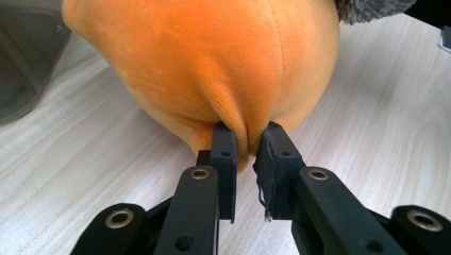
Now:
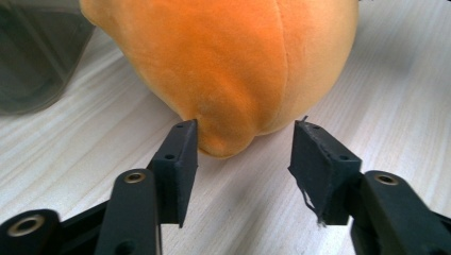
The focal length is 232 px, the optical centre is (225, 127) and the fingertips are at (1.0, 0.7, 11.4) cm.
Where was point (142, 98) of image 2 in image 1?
[124, 109]
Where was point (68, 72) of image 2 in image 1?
[43, 81]
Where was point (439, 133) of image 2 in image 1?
[404, 147]
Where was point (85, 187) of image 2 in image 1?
[62, 205]
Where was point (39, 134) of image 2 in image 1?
[11, 147]
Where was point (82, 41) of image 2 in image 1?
[58, 47]
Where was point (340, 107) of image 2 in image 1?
[318, 121]
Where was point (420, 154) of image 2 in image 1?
[387, 168]
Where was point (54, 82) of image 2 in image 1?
[27, 91]
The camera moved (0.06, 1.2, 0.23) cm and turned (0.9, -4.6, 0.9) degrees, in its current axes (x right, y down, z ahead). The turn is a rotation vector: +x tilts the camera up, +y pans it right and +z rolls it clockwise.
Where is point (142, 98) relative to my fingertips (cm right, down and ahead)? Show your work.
Match in image 1: (124, 109)
Lens distortion: small
Without the rotation = (124, 109) rotated by (-0.9, 4.6, -0.9) degrees = (145, 115)
Shift in y = 115 − 98 = 17 px
Pixels from centre = 115 − 127 = -12 px
Depth = (focal length × move down − pixels from centre × move ahead) / shift = (232 × 1.2 − (-12) × 0.23) / 17 = (278.4 − (-2.76)) / 17 = 281.16 / 17 = 16.5 cm
Right of the camera = (x − centre x) × depth / focal length = (142 − 225) × 16.5 / 232 = -5.9 cm
Down from the camera = (y − centre y) × depth / focal length = (98 − 127) × 16.5 / 232 = -2.1 cm
From the fingertips = (right, down, depth) − fingertips = (-5.9, -2.1, 16.5) − (1.0, 0.7, 11.4) = (-6.9, -2.8, 5.1) cm
Between the fingers? no
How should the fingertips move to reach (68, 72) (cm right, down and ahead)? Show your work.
Match in image 1: (43, 81)
Lens distortion: small
Without the rotation = (43, 81) rotated by (-0.9, 4.6, -0.9) degrees = (71, 90)
Shift in y = 90 − 72 = 18 px
Pixels from centre = 90 − 127 = -37 px
Depth = (focal length × move down − pixels from centre × move ahead) / shift = (232 × 1.2 − (-37) × 0.23) / 18 = (278.4 − (-8.51)) / 18 = 286.91 / 18 = 15.9 cm
Right of the camera = (x − centre x) × depth / focal length = (68 − 225) × 15.9 / 232 = -10.8 cm
Down from the camera = (y − centre y) × depth / focal length = (72 − 127) × 15.9 / 232 = -3.8 cm
From the fingertips = (right, down, depth) − fingertips = (-10.8, -3.8, 15.9) − (1.0, 0.7, 11.4) = (-11.8, -4.5, 4.5) cm
Between the fingers? no
